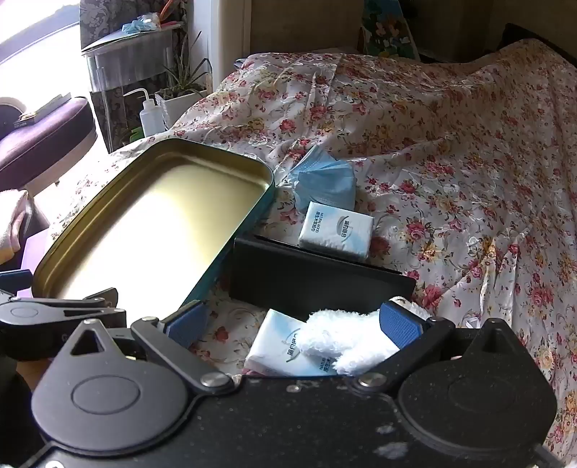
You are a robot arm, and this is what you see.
the spot at x=321, y=95/the white fluffy cloth at x=342, y=341 farther from lens ... spot at x=321, y=95
sensor-to-spot at x=306, y=207 distance (centimeters) ... 31.9
the spot at x=355, y=279 z distance from camera (centimeters) ... 22.4
the spot at x=502, y=178/the spot at x=251, y=343 closer to camera ... spot at x=251, y=343
